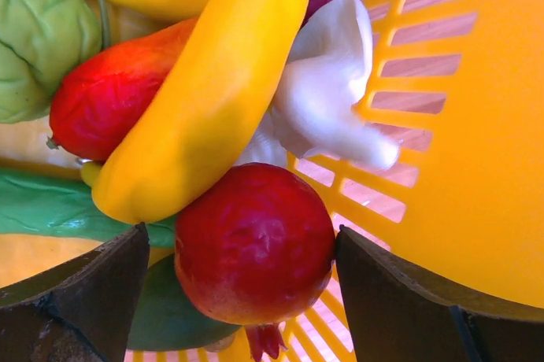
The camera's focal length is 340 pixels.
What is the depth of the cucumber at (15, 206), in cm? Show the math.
Actual size ≈ 3.2 cm
Edge pixels: (11, 233), (21, 171)
Size in the image = √((21 − 11)² + (233 − 171)²) = 63 px
Distance from the camera = focal length × actual size / size in the image = 340 × 3.2 / 63 = 17.3 cm
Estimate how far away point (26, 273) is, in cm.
20.2
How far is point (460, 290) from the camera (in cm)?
8.2
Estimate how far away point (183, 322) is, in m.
0.182
